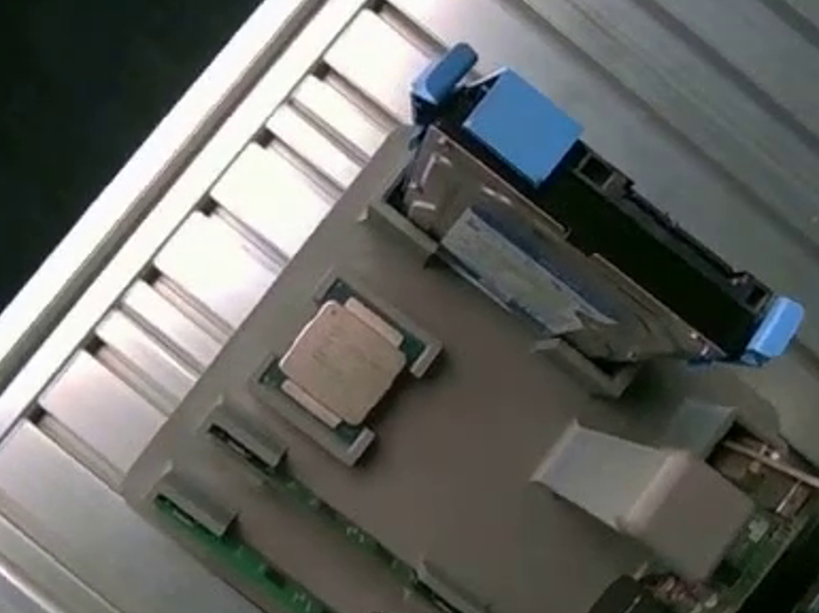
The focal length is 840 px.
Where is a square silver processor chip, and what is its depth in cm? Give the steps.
Location: (345, 362)
Edge pixels: (315, 400), (377, 317)
Span in the image = √((377 − 315)² + (400 − 317)²) = 104 px
True span ≈ 4.4 cm
Depth = focal length × true span / span in the image = 840 × 4.4 / 104 = 35.5 cm
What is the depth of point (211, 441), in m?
0.340
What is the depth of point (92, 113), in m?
1.230
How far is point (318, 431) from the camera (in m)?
0.355
